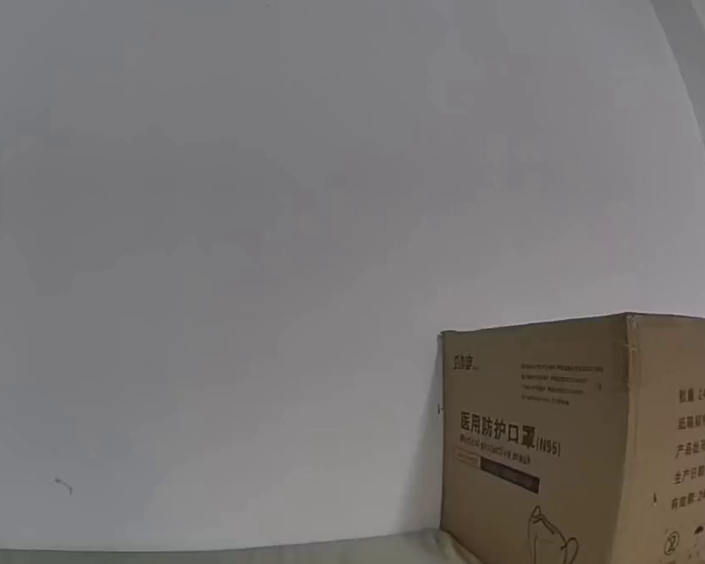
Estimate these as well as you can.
Compute the depth of the cardboard box at 602,458 in camera coordinates. Use centimeters.
The photo places the cardboard box at 602,458 at a depth of 63 centimeters.
How far from the camera would you say pixel 141,433 is? Use centimeters.
In camera coordinates, pixel 141,433 has a depth of 95 centimeters.
camera to pixel 257,122 distance pls
Use centimeters.
In this image, the depth of pixel 257,122 is roughly 114 centimeters.
Report the depth value at pixel 350,462. Use centimeters.
Looking through the camera, pixel 350,462 is about 108 centimeters away.
what is distance between pixel 141,433 and the cardboard box at 602,458
Use centimeters.
The distance from pixel 141,433 to the cardboard box at 602,458 is 91 centimeters.
I need the actual distance from pixel 257,122 to pixel 519,130, not the on-screen one. Use centimeters.
Going straight from pixel 257,122 to pixel 519,130 covers 75 centimeters.
Who is nearer to the camera, pixel 131,521 or pixel 519,130?
Of pixel 131,521 and pixel 519,130, nearest the camera position is pixel 131,521.
